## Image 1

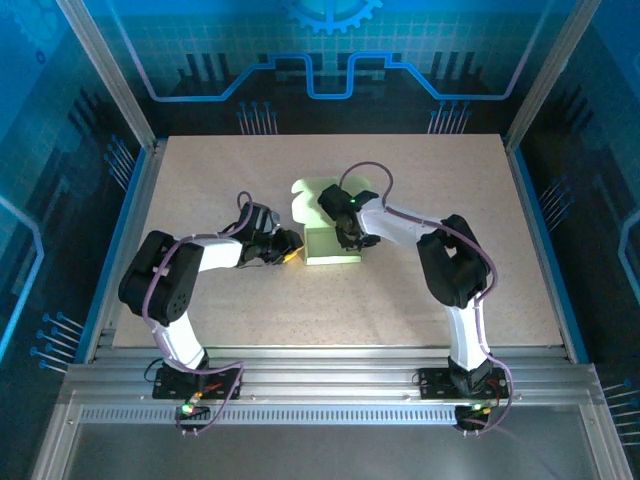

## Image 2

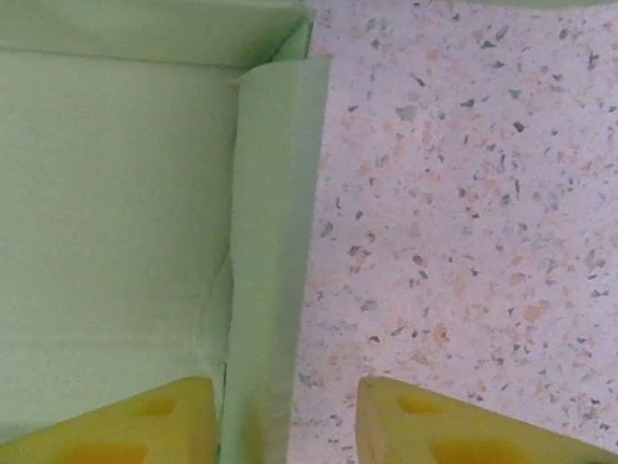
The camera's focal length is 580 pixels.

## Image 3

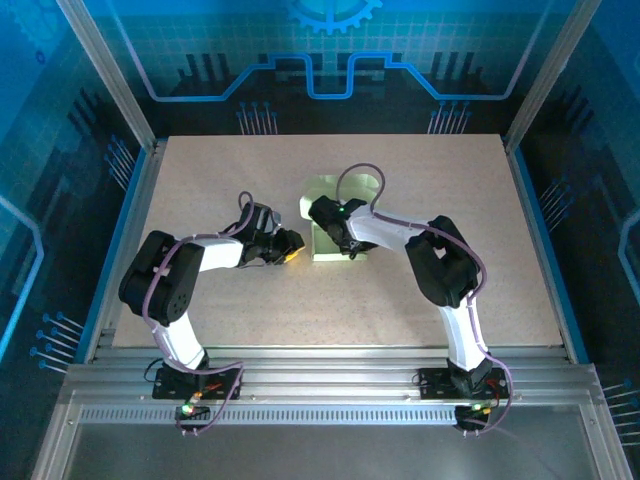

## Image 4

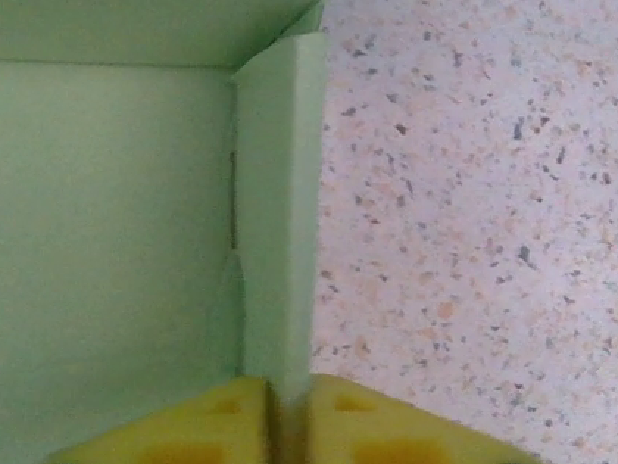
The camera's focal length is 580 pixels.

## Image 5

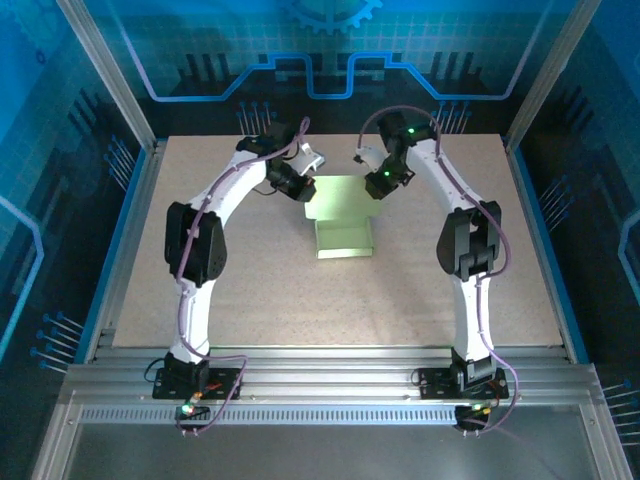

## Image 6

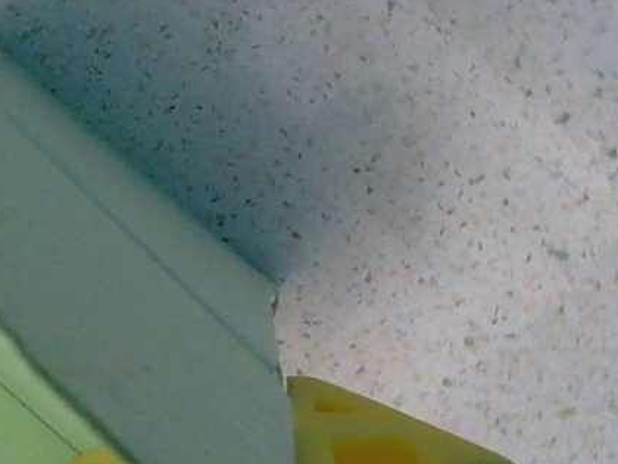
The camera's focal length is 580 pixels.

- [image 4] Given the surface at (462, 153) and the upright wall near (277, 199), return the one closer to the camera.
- the upright wall near (277, 199)
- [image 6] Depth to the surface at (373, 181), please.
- 0.207m
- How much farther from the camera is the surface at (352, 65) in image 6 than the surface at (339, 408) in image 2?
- 0.064m
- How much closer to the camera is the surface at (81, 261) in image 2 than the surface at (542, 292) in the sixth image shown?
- 0.098m
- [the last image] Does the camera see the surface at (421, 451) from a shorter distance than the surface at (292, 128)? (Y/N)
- Y
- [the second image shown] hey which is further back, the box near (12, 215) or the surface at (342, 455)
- the surface at (342, 455)
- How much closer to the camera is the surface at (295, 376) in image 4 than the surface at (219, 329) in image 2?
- 0.036m
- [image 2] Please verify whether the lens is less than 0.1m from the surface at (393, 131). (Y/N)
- N
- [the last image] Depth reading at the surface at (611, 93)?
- 0.195m
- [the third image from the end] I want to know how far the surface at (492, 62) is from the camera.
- 0.142m
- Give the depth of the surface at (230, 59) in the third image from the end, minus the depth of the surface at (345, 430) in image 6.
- 0.031m
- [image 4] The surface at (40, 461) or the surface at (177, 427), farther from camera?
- the surface at (40, 461)
